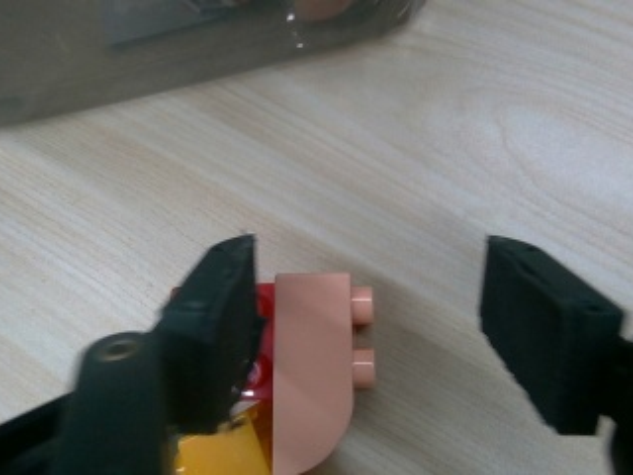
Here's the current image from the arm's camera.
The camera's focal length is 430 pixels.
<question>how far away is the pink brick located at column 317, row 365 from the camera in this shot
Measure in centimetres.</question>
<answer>10.9 centimetres</answer>
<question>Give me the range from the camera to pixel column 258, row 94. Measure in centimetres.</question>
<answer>15.8 centimetres</answer>
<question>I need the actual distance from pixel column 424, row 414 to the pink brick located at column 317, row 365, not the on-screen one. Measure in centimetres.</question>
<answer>4.3 centimetres</answer>
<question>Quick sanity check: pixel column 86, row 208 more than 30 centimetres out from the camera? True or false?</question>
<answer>false</answer>
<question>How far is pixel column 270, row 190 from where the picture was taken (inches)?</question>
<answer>5.9 inches</answer>
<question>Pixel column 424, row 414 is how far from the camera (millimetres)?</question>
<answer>128 millimetres</answer>
